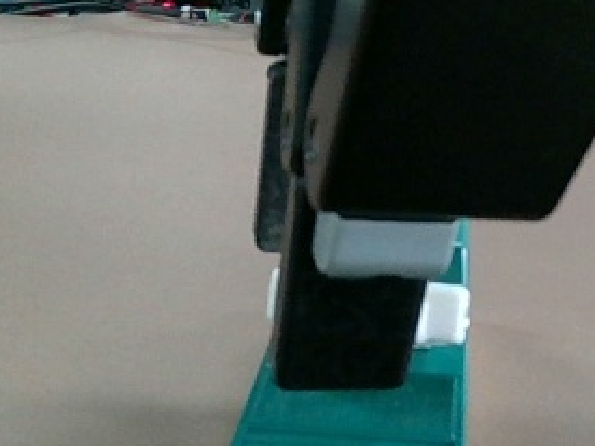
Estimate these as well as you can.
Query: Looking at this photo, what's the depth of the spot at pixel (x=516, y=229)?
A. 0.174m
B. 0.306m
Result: B. 0.306m
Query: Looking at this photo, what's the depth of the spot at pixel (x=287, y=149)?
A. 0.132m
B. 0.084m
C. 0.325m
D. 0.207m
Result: A. 0.132m
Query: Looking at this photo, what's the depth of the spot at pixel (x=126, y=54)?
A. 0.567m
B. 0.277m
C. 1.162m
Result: A. 0.567m
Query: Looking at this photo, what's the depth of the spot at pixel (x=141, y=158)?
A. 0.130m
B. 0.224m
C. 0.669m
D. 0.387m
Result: D. 0.387m
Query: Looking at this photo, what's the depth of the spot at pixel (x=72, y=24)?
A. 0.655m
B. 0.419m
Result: A. 0.655m
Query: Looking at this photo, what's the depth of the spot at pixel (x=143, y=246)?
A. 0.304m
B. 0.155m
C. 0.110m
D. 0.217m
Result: A. 0.304m
